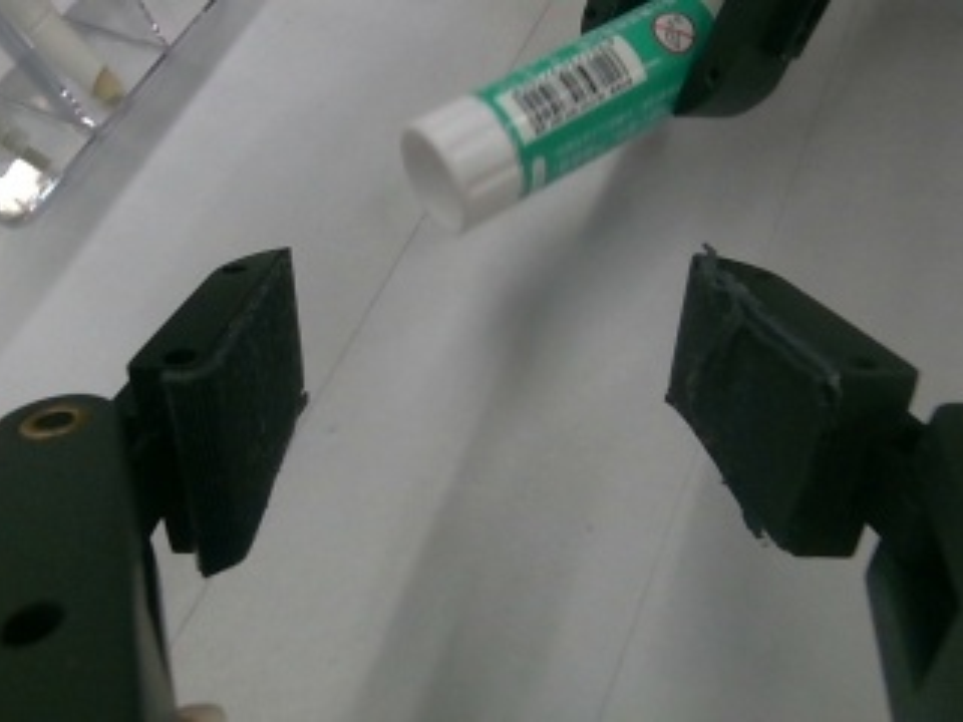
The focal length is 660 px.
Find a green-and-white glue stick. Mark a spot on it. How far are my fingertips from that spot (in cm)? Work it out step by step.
Where the fingertips would meet: at (474, 332), depth ≈ 10.8 cm
Green-and-white glue stick: at (492, 145), depth ≈ 12.5 cm
Forward = object depth − fingertip depth = 12.5 − 10.8 = 1.7 cm
Right of the fingertips ≈ 0.4 cm
Down from the fingertips ≈ -3.7 cm
Straight-line distance = √(forward² + right² + down²) = √(1.7² + 0.4² + (-3.7)²) = 4.1 cm
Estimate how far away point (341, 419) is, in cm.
16.9
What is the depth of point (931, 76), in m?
0.188
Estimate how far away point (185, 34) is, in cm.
24.0
